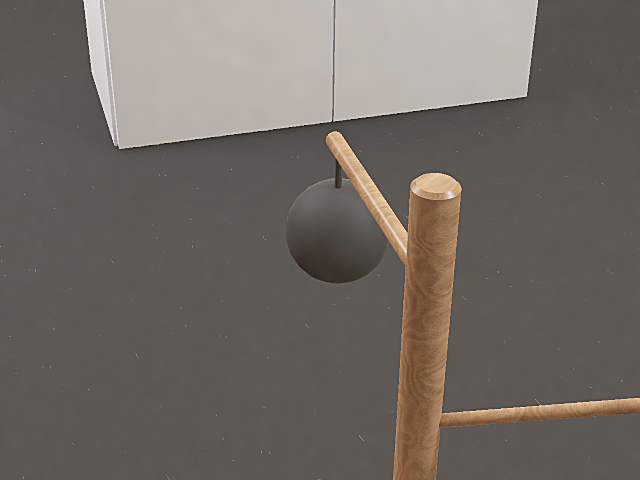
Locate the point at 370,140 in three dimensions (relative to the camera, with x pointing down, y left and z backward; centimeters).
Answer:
(-11.5, -5.8, -126.7)

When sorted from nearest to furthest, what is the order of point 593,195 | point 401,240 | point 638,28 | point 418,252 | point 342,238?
point 418,252, point 401,240, point 342,238, point 593,195, point 638,28

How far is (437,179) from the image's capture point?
43.6cm

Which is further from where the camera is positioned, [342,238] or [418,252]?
[342,238]

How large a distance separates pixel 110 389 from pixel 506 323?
1.144 ft

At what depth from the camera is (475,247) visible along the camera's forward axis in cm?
107.6

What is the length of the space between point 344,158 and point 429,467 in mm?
153

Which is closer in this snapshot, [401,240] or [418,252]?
[418,252]

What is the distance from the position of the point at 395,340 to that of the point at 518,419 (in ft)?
1.529

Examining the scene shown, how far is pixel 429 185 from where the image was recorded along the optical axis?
432mm

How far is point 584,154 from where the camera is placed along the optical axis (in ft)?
4.075

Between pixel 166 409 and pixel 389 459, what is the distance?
0.601 feet

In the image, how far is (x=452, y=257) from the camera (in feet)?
1.461

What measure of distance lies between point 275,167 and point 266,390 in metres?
0.378

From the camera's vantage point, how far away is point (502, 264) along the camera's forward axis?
1.051 m

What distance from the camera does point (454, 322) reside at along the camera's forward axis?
3.188 ft

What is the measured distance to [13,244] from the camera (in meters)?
1.074

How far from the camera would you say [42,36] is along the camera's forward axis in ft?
5.010

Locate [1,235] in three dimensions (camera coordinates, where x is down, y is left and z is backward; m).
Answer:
(-0.004, 0.317, -1.088)

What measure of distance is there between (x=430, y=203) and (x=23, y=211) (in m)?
0.782

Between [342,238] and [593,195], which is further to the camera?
[593,195]

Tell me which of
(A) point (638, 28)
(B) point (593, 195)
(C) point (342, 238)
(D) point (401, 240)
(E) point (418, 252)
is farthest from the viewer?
(A) point (638, 28)

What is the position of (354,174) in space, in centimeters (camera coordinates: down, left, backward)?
(-3.1, -1.6, -52.3)
